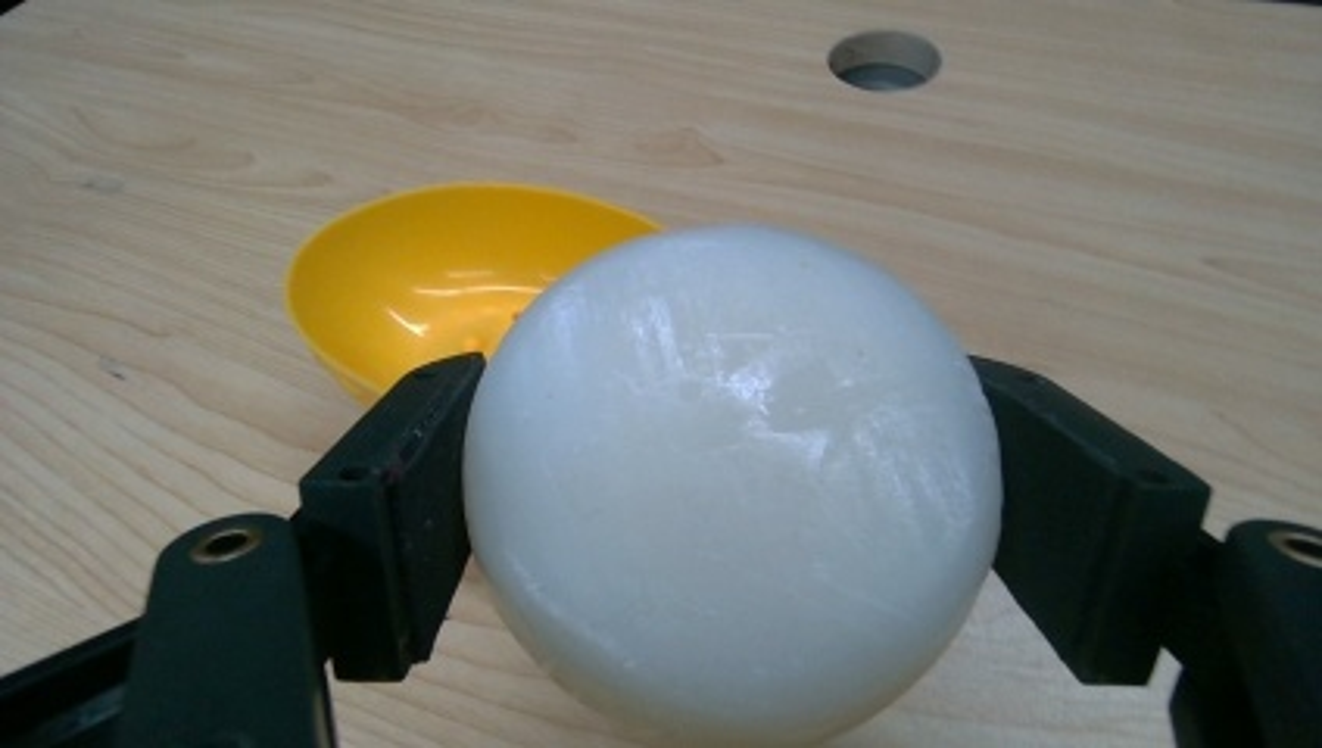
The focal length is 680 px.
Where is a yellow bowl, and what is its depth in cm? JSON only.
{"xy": [444, 282], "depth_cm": 20.8}
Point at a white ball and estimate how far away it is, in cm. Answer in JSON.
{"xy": [734, 481], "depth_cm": 7.2}
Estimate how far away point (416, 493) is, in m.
0.072
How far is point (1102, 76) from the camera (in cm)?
28.6
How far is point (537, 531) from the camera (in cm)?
7.4
